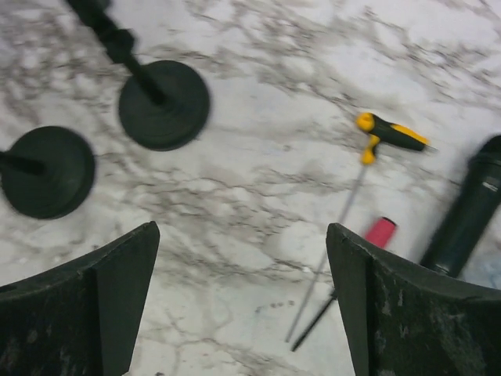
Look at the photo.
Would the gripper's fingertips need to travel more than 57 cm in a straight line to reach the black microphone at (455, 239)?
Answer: Nope.
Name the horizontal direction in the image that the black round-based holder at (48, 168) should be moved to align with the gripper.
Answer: right
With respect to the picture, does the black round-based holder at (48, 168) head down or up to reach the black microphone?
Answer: down
